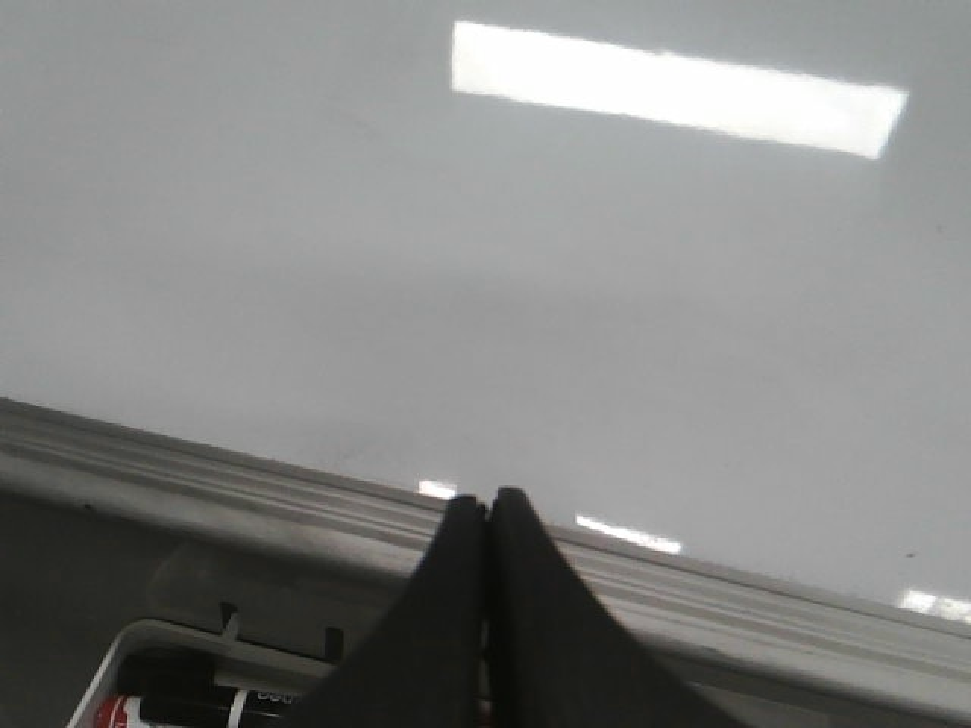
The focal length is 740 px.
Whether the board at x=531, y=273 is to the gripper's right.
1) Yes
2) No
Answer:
1
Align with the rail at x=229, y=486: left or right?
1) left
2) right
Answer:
1
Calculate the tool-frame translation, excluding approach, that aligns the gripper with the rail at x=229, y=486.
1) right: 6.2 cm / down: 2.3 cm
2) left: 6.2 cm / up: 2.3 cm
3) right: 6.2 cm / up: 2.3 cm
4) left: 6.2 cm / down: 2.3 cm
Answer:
4
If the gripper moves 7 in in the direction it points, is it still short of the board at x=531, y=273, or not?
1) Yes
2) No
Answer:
2
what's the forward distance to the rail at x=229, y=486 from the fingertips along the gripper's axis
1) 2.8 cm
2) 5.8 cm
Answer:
2
